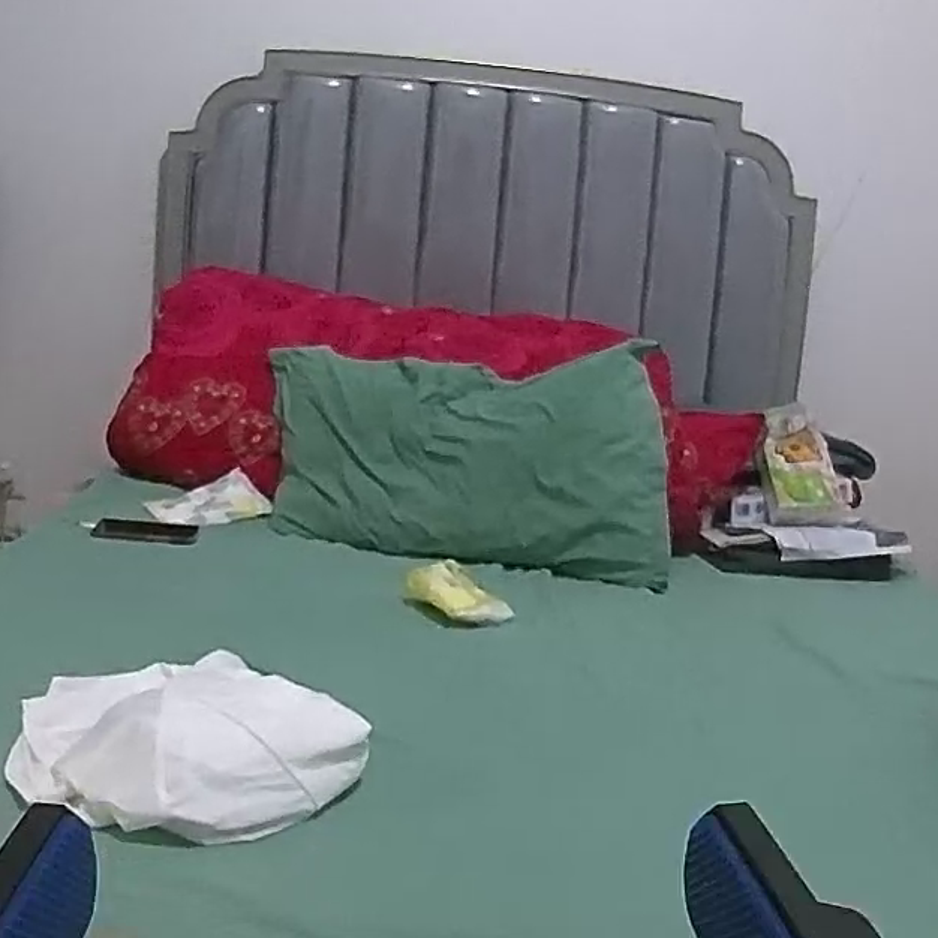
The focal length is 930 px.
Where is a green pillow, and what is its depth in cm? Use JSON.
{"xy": [414, 459], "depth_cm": 140.4}
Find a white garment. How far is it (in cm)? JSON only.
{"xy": [215, 749], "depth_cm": 66.4}
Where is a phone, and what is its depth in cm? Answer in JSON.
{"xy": [114, 526], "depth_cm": 135.6}
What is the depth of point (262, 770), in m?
0.67
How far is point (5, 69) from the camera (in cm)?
184.2
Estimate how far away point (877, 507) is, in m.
2.18
